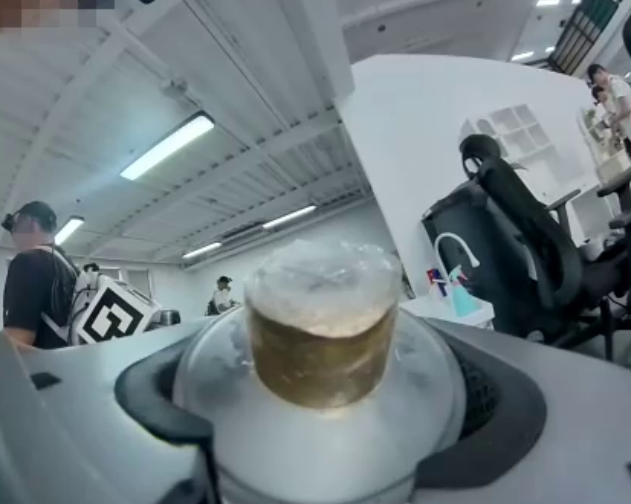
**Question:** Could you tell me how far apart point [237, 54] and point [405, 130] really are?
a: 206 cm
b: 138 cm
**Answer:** a

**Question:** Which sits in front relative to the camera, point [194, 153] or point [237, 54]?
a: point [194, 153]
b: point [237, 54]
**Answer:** b

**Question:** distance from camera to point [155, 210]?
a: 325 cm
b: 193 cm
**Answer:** a

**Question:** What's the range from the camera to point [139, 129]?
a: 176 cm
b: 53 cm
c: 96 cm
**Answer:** a

